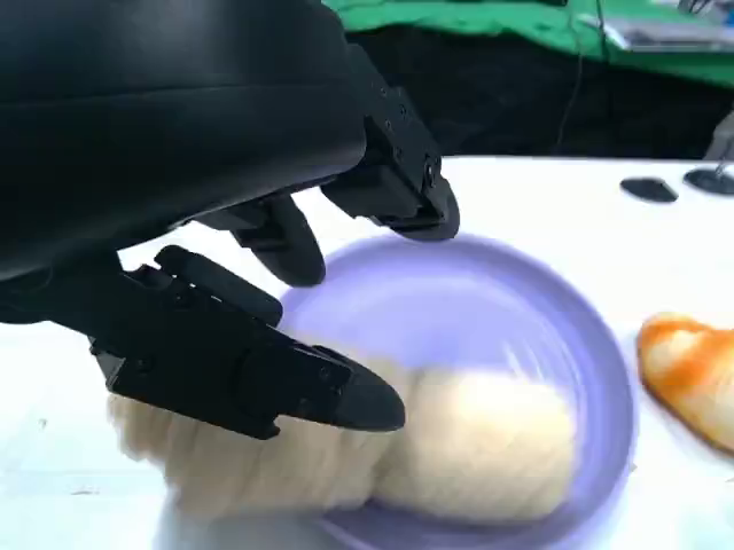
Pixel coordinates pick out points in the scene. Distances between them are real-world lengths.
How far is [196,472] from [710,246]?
0.429 m

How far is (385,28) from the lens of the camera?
27.22 inches

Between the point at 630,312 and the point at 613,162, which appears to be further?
the point at 613,162

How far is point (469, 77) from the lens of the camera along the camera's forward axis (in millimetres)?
716

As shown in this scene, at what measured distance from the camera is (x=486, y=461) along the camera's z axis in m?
0.170

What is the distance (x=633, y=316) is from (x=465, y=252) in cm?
12.6

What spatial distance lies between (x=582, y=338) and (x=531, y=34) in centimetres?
59.7

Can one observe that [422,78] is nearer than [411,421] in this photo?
No

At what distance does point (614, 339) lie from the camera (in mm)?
255

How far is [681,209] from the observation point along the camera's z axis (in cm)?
43.6

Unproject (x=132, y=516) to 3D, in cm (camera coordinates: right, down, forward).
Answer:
(-10.8, 10.8, 20.0)

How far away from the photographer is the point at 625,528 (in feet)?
0.657

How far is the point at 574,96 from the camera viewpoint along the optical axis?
718 millimetres

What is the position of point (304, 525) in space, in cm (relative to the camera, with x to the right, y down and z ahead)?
(-3.0, 11.1, 19.9)

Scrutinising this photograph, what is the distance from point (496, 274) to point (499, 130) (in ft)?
1.713

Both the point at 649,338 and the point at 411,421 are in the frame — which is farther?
the point at 649,338

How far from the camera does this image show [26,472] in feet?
0.700
